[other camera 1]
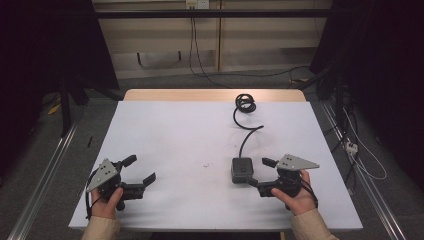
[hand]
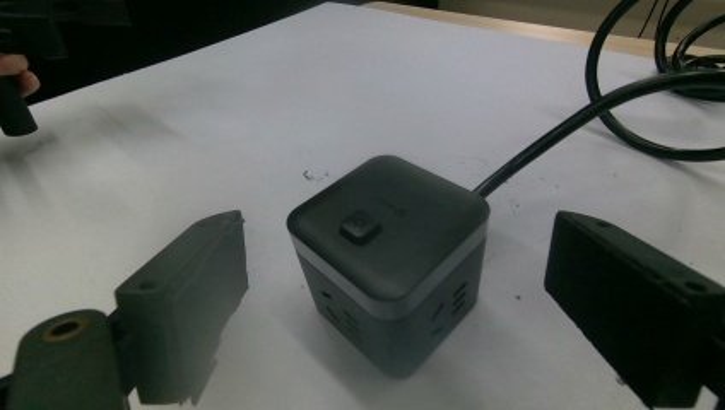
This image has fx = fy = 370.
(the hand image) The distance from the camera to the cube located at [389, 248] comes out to 4.9 inches.
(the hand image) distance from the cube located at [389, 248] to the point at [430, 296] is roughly 0.8 inches
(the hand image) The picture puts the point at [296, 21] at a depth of 21.8 inches.
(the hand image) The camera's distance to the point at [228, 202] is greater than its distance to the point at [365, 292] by 5.2 inches.
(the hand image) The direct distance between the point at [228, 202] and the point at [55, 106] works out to 12.5 inches.
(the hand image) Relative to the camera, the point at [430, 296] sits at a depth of 4.9 inches.
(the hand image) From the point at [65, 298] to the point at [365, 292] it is 7.3 inches.
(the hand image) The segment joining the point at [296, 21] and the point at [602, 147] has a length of 18.5 inches.
